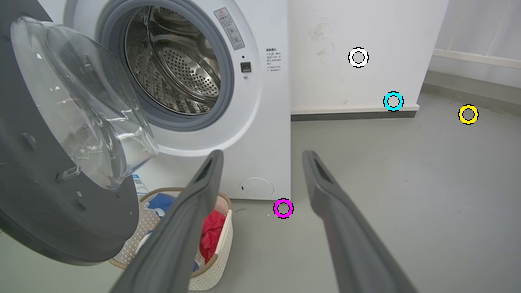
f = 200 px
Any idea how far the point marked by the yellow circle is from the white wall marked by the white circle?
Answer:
~0.718 m.
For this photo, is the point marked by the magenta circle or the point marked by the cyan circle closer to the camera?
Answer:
The point marked by the magenta circle.
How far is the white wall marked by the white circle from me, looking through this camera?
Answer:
~0.929 m.
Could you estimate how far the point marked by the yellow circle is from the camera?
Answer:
~1.031 m.
